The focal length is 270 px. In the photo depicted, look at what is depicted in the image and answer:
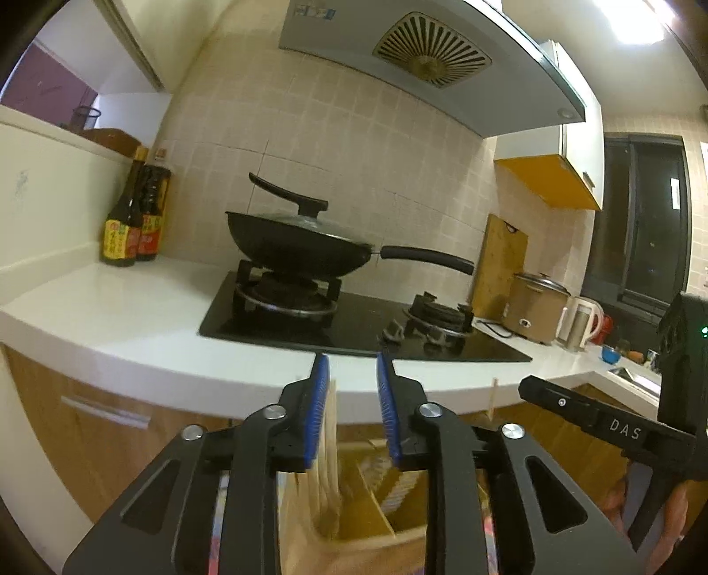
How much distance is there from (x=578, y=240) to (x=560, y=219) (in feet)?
0.507

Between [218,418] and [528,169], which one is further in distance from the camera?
[528,169]

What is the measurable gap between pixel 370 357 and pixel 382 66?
0.899 m

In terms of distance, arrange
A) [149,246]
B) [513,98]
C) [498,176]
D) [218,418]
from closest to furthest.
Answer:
[218,418]
[149,246]
[513,98]
[498,176]

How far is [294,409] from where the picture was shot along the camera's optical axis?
8.4 centimetres

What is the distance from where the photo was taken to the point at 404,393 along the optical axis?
93 millimetres

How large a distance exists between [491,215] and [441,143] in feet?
1.257

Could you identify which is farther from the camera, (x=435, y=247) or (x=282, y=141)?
(x=435, y=247)

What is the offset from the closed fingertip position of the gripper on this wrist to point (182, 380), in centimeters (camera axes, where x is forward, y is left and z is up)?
(9.1, 17.0, -5.1)

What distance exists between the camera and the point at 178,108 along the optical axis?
559mm

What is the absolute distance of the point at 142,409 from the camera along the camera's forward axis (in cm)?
22.1

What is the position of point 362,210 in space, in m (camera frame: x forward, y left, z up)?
(0.855, -0.028, 0.270)

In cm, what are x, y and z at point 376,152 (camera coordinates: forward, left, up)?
(81.5, -7.6, 46.9)

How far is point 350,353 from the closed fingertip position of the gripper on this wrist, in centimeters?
26.5

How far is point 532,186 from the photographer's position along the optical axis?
1058 mm

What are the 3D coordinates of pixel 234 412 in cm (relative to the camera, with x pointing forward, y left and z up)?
(24.9, 12.7, -12.5)

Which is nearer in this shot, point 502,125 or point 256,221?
point 256,221

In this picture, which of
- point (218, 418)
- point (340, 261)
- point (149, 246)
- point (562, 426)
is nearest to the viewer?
point (218, 418)

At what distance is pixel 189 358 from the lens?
248 millimetres

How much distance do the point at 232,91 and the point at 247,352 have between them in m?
0.802

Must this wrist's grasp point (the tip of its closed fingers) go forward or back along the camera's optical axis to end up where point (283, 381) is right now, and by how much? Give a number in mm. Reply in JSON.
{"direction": "forward", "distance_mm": 141}

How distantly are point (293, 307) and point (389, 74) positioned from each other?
0.843 metres

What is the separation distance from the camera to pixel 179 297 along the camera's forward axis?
0.403 m

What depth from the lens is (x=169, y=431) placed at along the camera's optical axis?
0.789ft

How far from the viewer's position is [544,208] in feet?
3.824

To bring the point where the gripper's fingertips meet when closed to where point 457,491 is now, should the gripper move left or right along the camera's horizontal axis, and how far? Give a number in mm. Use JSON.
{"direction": "right", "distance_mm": 25}

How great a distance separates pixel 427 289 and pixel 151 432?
969 mm
